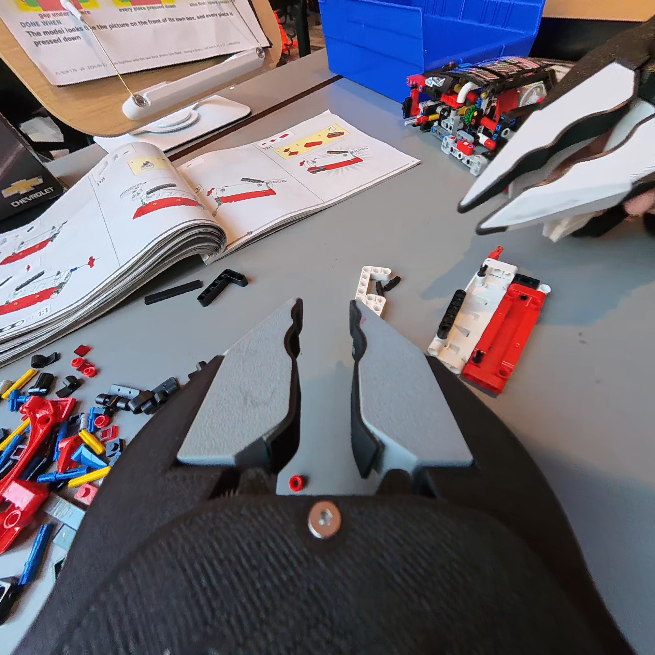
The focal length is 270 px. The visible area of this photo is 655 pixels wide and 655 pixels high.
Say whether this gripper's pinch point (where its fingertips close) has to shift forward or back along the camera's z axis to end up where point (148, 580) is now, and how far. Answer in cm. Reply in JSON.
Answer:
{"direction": "back", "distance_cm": 11.0}

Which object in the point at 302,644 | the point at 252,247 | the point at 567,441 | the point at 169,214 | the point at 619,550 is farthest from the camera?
the point at 252,247

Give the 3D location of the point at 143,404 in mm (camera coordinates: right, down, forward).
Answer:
(-120, 50, 179)

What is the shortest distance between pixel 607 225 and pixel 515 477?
0.264 m

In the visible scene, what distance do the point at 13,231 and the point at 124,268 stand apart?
0.713 feet

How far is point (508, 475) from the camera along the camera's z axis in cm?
6.0

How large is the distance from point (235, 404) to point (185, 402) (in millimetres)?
14

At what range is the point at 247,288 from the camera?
23.8cm

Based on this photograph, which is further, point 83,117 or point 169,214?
point 83,117

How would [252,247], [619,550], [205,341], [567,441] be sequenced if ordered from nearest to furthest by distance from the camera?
[619,550]
[567,441]
[205,341]
[252,247]

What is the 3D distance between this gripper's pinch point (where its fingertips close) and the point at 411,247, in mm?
135

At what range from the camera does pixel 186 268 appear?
258mm

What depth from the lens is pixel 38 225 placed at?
11.89 inches

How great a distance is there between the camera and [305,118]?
1.402ft

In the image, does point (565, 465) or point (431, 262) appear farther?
point (431, 262)

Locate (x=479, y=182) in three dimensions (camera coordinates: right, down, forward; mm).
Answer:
(90, -85, 162)

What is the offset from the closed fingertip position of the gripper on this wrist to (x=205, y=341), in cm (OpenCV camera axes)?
(-9.3, 2.6, 5.8)

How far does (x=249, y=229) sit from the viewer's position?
0.884 feet

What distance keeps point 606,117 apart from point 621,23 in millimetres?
508

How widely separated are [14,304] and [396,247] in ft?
1.097

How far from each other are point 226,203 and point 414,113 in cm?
28.8

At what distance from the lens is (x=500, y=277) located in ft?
0.687

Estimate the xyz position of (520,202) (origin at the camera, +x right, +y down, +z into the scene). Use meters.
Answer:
(0.103, -0.067, 0.147)

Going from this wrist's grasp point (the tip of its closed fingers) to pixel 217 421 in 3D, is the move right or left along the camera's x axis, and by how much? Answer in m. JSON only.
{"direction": "left", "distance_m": 0.029}

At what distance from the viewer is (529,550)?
0.049 meters

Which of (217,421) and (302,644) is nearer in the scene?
(302,644)

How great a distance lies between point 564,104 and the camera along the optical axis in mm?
151
